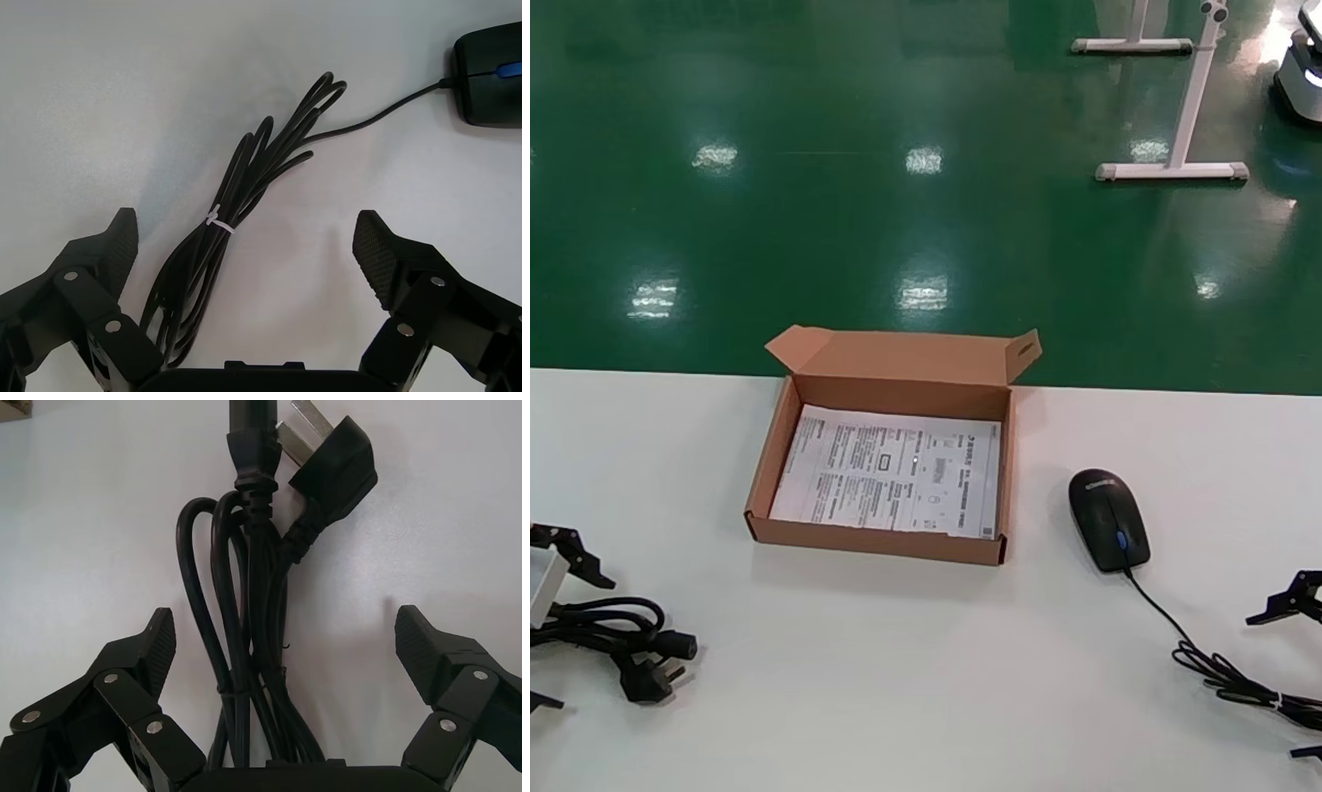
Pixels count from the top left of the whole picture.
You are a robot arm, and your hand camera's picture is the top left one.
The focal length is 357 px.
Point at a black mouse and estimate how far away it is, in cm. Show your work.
Pixel: (510, 73)
Edge pixels: (511, 24), (511, 127)
Size in pixels = 127 - 24 = 103 px
True size: about 5.3 cm
Depth = focal length * true size / size in pixels = 357 * 5.3 / 103 = 18.4 cm
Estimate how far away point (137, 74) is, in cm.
17.0
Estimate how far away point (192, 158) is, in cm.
17.1
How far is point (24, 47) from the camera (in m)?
0.165
